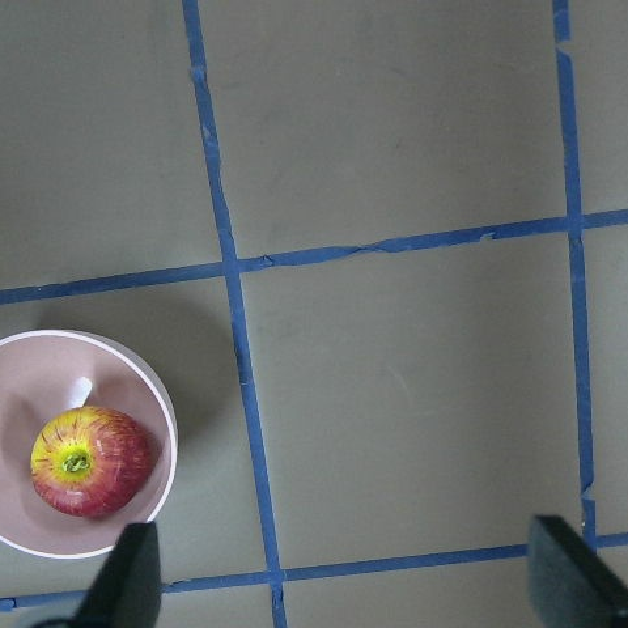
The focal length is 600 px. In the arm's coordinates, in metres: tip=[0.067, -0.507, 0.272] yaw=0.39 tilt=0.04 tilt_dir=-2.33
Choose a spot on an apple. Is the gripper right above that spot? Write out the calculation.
Apple: at (92, 457)
Where the gripper would land: (327, 353)
Gap right in the picture: about -0.149 m
Gap up in the picture: about -0.052 m
Picture right, in the arm's axes = (cos(yaw), sin(yaw)) = (cos(0.39), sin(0.39)) = (0.925, 0.380)
Picture up, in the arm's axes = (-sin(yaw), cos(yaw)) = (-0.380, 0.925)
Move = gap right * picture right + gap up * picture up = -0.149 * (0.925, 0.380) + (-0.052) * (-0.380, 0.925) = (-0.118, -0.105) m
Goal = tip + move = (0.067, -0.507) + (-0.118, -0.105) = (-0.051, -0.612) m
Distance to move = sqrt((-0.118)^2 + (-0.105)^2) = 0.158 m
Lined up (within 0.02 m)? 0.158 >= 0.02, so no
